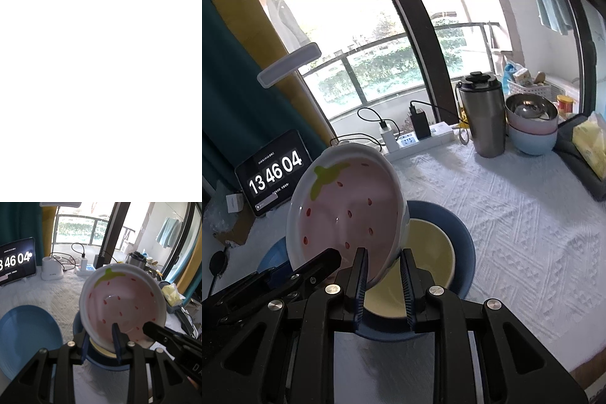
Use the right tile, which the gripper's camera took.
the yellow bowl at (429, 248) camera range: 21.2 cm.
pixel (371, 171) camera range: 15.5 cm.
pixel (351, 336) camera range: 20.8 cm.
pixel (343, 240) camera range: 17.6 cm.
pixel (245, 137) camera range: 40.0 cm.
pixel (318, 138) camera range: 48.0 cm.
